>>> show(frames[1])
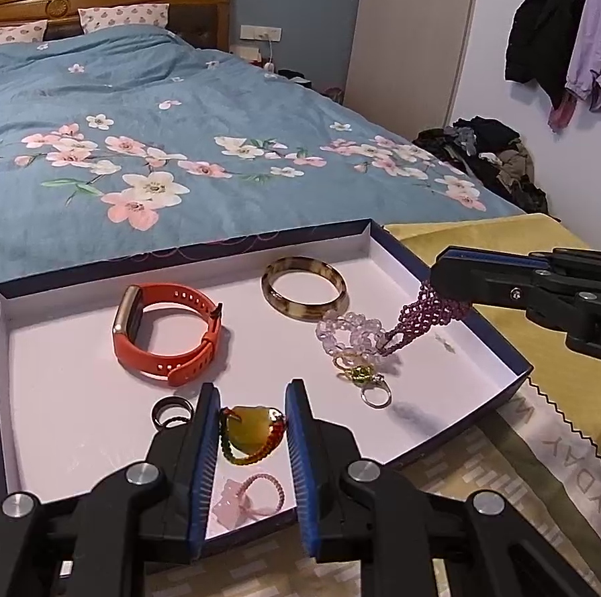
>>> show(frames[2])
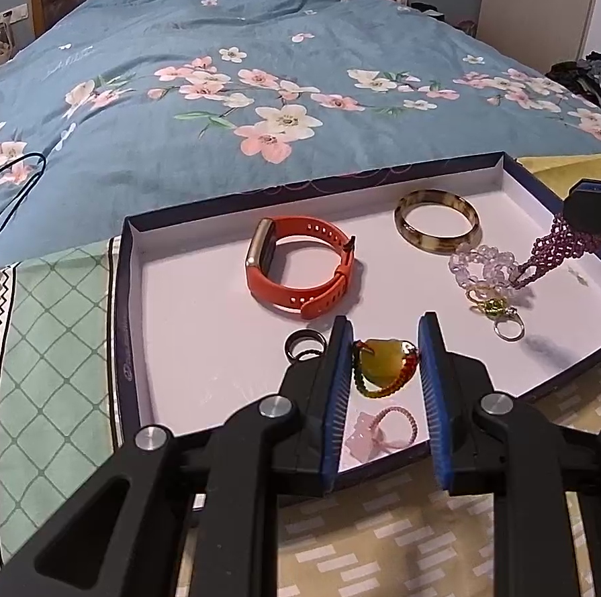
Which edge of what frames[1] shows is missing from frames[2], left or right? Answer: Right.
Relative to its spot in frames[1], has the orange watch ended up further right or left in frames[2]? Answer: Right.
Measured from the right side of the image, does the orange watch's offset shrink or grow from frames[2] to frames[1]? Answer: Grow.
